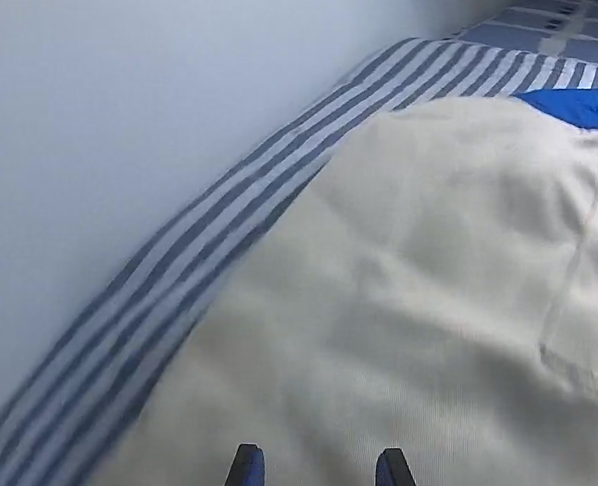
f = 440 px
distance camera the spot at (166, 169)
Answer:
roughly 36.3 cm
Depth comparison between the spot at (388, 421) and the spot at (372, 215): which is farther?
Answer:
the spot at (372, 215)
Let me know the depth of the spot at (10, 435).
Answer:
roughly 20.7 cm
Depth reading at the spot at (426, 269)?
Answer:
roughly 19.8 cm
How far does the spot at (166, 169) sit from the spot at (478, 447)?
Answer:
roughly 32.2 cm
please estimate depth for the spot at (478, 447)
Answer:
roughly 12.7 cm
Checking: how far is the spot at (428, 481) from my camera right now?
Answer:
roughly 12.5 cm
